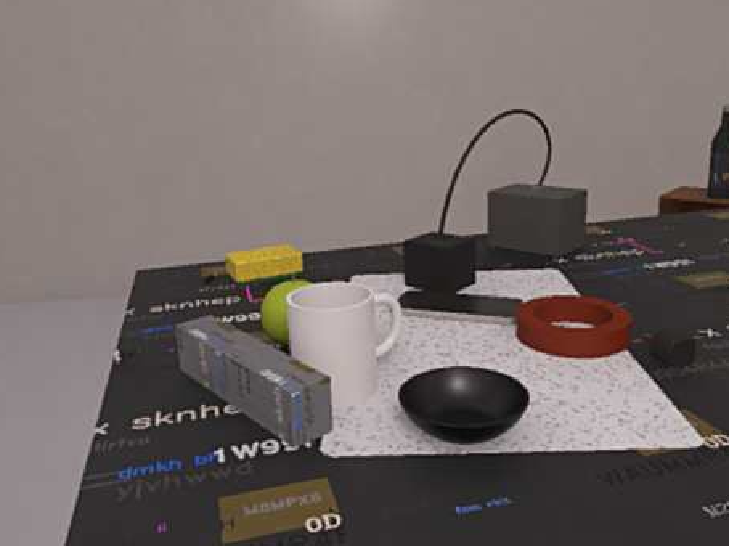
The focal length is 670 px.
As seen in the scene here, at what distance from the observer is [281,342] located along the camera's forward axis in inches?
25.88

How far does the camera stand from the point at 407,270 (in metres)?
0.831

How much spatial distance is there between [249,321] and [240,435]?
24.6 cm

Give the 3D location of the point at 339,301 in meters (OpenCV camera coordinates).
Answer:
(-0.022, 0.025, 0.595)

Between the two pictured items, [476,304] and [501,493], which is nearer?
[501,493]

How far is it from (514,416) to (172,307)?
48.0 cm

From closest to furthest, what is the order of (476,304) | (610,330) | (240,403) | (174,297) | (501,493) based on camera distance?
(501,493), (240,403), (610,330), (476,304), (174,297)

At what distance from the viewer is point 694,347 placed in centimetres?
59.0

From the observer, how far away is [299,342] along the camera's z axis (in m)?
0.543

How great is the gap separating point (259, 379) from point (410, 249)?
354mm

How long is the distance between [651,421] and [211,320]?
382 millimetres

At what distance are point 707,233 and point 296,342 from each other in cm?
77.0

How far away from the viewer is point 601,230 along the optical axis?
3.542 ft

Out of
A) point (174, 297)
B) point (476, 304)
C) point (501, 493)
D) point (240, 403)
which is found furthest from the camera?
point (174, 297)

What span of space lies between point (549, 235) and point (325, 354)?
0.506 meters

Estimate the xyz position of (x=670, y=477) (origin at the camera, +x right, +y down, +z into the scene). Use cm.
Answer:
(19.8, 13.3, 43.7)

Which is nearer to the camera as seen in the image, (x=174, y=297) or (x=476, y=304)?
(x=476, y=304)

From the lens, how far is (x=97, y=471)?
18.79 inches

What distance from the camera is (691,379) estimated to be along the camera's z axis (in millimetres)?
567

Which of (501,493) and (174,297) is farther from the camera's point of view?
(174,297)

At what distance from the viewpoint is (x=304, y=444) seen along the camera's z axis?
1.630ft

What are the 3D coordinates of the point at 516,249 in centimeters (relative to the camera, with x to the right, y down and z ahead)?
(22.1, -3.4, 97.7)

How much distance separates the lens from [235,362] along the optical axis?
53.6 centimetres
